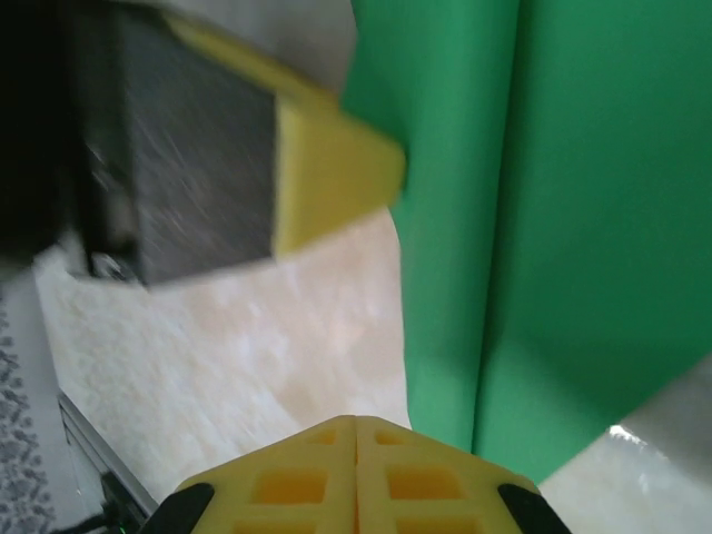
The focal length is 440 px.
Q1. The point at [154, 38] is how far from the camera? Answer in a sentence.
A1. The camera's distance to the point at [154, 38] comes out to 7.5 cm.

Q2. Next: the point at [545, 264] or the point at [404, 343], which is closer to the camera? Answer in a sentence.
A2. Out of the point at [545, 264] and the point at [404, 343], closest to the camera is the point at [545, 264].

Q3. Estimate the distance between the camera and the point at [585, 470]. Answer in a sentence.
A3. The distance from the camera to the point at [585, 470] is 10.1 cm.

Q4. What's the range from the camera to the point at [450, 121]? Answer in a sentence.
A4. The z-distance from the camera to the point at [450, 121] is 10.1 cm.

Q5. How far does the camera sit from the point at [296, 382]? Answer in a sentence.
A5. Measured from the camera, the point at [296, 382] is 17.7 cm away.

